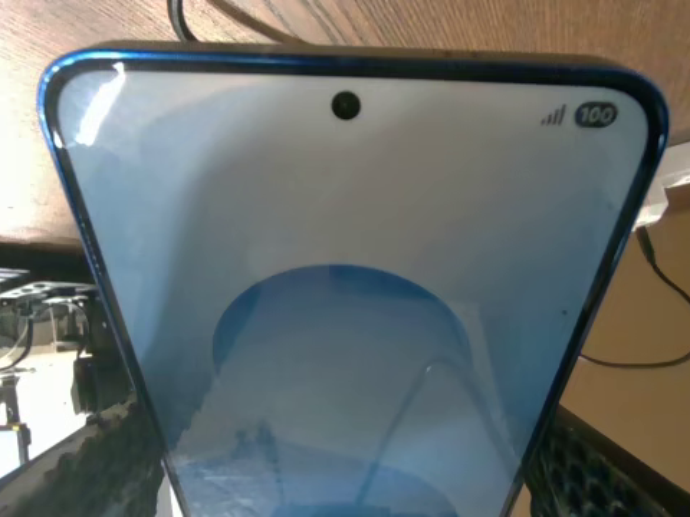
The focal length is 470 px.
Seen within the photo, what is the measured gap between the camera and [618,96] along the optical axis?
51mm

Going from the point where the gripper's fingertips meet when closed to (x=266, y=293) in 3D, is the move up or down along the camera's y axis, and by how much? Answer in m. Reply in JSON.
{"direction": "up", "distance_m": 0.029}

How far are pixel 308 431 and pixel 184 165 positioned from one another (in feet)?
0.175

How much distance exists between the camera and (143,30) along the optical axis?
172mm

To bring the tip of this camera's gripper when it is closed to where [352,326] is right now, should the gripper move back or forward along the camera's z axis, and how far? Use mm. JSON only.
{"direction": "back", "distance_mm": 23}

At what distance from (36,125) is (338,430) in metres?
0.218

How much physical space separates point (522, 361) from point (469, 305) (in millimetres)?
14

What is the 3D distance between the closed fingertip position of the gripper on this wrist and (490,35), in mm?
186

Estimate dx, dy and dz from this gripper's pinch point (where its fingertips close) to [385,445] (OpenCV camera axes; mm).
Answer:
(7, 1, -8)

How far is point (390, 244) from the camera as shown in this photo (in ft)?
0.209

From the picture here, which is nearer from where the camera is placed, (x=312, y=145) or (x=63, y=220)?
(x=312, y=145)

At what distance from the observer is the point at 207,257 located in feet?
0.219

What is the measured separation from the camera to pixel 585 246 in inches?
2.41

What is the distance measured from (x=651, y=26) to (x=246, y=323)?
250 mm

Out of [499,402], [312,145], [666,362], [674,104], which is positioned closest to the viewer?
[312,145]

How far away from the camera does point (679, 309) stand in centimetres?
70.4

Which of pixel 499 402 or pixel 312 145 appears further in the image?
pixel 499 402

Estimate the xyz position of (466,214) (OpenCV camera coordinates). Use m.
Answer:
(0.016, -0.006, 0.060)

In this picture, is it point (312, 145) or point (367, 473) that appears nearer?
point (312, 145)

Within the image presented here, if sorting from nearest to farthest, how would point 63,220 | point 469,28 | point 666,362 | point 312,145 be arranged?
1. point 312,145
2. point 469,28
3. point 63,220
4. point 666,362

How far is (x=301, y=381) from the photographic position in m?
0.080

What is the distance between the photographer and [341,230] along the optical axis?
63 millimetres

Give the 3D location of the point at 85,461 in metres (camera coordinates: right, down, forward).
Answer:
(-0.039, 0.030, 0.069)

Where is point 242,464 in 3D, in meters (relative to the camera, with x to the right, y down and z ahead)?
(-0.021, 0.041, 0.093)

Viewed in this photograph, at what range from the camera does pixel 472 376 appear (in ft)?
0.249

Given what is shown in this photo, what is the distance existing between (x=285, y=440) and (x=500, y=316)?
4.7cm

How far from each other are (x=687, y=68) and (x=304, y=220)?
0.306 metres
